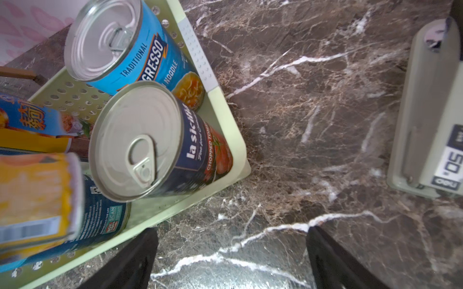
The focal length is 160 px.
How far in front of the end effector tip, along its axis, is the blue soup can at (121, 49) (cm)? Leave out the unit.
8.2
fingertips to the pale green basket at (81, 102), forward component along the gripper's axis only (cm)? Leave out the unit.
18.0
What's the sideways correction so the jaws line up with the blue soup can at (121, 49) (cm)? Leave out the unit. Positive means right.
-8.7
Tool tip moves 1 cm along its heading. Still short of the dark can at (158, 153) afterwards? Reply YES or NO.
YES
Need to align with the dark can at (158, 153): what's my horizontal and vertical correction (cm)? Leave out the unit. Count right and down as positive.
(-4.4, -4.0)
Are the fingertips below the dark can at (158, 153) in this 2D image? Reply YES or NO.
YES
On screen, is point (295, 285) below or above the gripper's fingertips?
below
